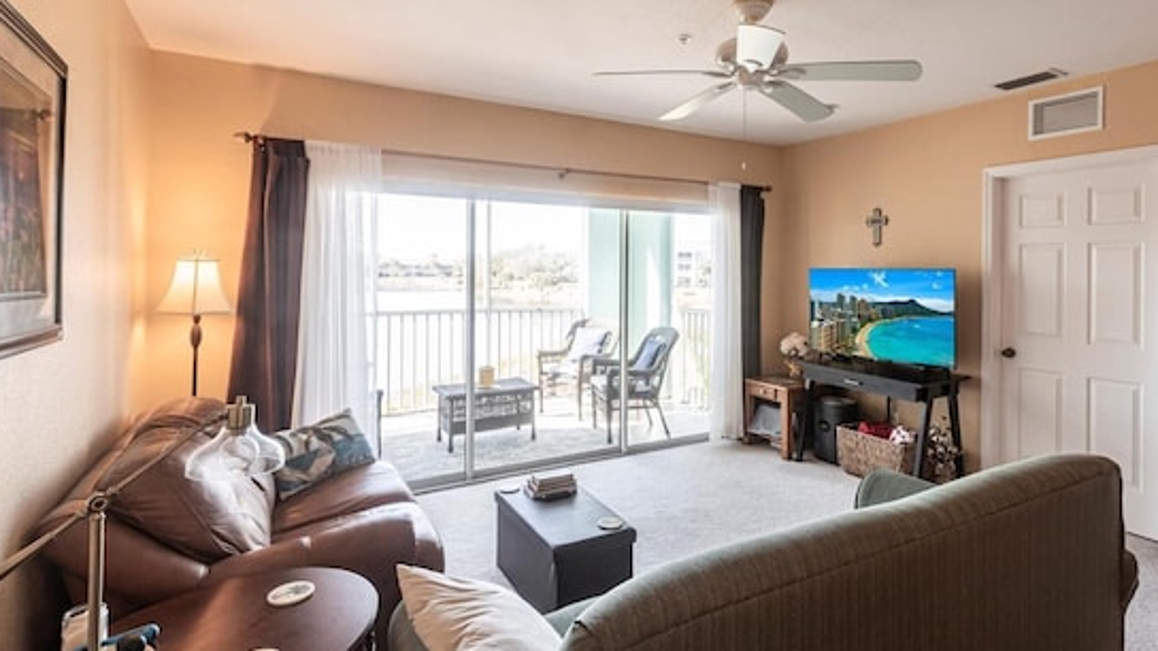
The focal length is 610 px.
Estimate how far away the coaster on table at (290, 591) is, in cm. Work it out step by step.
Endpoints: (266, 600), (316, 587)
Actual size ≈ 13.0 cm
Apparent size = √((316 - 266)² + (600 - 587)²) = 52 px
Depth = focal length · actual size / apparent size = 610 · 13.0 / 52 = 152.5 cm
